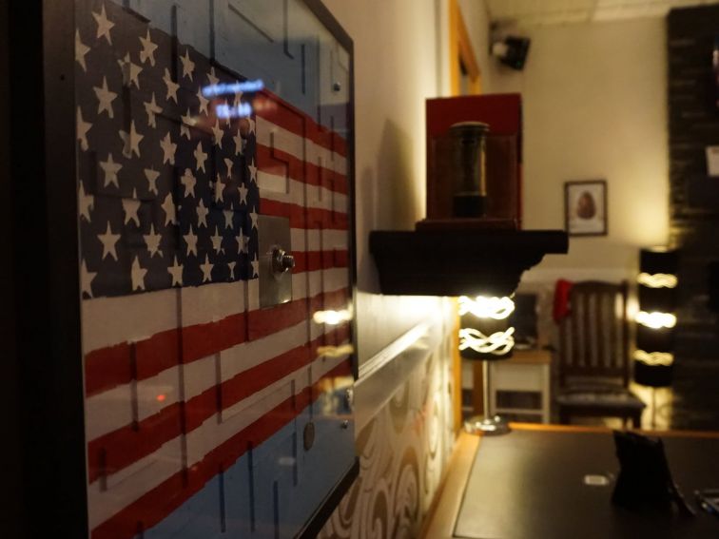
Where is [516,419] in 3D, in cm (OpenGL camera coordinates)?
(107, -102, -474)

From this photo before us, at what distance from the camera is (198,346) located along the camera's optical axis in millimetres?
632

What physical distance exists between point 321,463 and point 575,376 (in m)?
4.14

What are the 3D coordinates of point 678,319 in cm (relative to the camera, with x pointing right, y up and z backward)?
(215, -34, -471)

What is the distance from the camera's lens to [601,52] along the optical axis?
4945mm

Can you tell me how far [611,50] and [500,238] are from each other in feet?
13.4

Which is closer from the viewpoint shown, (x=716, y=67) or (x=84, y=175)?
(x=84, y=175)

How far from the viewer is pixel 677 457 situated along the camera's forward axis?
2.10m

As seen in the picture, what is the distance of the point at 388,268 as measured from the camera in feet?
4.67

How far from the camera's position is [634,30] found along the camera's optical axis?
4.86 m

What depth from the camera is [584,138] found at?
497cm

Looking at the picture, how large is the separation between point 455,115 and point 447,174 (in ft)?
0.53

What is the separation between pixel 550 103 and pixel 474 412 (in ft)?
9.79

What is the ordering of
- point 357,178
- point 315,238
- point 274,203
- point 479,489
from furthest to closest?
point 479,489 > point 357,178 > point 315,238 > point 274,203

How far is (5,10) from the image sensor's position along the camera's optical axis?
419 millimetres

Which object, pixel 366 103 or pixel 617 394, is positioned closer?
pixel 366 103

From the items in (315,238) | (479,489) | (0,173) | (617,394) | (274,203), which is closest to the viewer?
(0,173)

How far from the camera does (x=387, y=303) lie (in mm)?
1494

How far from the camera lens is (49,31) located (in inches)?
17.0

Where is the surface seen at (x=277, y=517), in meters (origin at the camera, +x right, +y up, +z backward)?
(-0.09, -0.28, -0.80)

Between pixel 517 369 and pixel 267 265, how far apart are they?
373 centimetres

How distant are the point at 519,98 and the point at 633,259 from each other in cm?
354

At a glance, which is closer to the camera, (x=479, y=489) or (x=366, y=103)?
(x=366, y=103)
